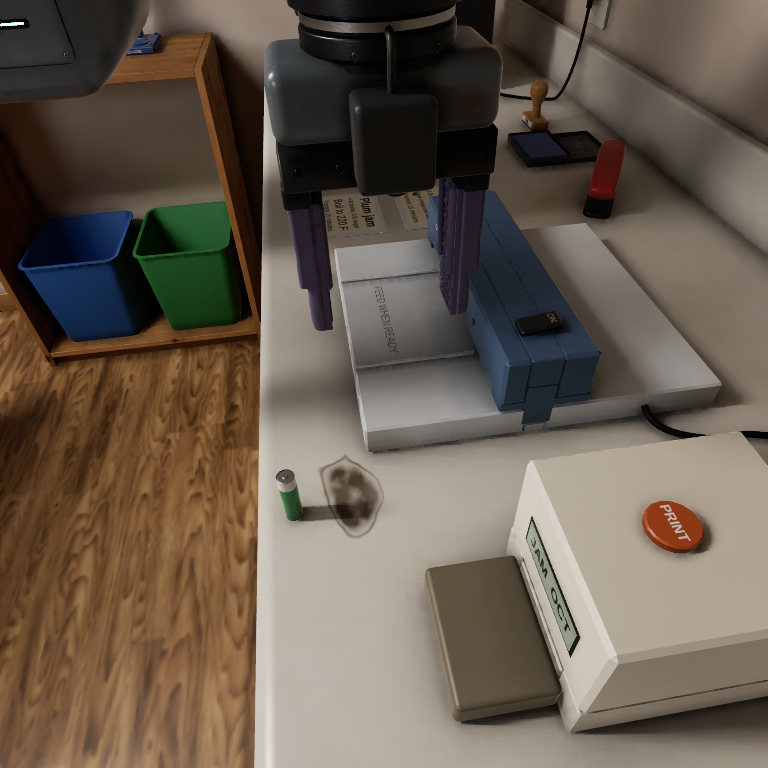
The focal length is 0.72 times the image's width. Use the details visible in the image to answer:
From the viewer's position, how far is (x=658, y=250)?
711mm

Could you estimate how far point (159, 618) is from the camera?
1.32m

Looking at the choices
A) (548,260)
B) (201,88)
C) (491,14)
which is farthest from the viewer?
(201,88)

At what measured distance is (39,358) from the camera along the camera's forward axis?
202.7cm

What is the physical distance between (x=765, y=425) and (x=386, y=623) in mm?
377

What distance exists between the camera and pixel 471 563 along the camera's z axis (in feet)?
1.26

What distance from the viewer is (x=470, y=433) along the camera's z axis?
491 mm

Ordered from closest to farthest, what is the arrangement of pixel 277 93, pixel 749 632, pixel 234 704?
1. pixel 277 93
2. pixel 749 632
3. pixel 234 704

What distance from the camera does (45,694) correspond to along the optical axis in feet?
3.97

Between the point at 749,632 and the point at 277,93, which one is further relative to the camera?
the point at 749,632

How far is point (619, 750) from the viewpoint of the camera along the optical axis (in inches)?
12.79

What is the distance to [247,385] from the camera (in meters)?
1.89

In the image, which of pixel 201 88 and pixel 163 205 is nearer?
pixel 201 88

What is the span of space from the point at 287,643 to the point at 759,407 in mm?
456

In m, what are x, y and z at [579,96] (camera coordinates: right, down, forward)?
(0.383, -0.563, 1.103)

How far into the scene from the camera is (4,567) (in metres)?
1.43

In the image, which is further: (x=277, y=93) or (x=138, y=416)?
(x=138, y=416)

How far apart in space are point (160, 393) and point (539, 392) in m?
1.66

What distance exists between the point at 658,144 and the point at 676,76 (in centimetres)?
9.5

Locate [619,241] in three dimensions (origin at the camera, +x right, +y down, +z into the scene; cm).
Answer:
(30.5, -18.5, 73.0)

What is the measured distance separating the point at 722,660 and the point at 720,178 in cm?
68.9

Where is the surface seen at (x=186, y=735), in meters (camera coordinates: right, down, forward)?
(-0.402, 0.716, 1.146)

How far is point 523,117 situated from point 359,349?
0.73m
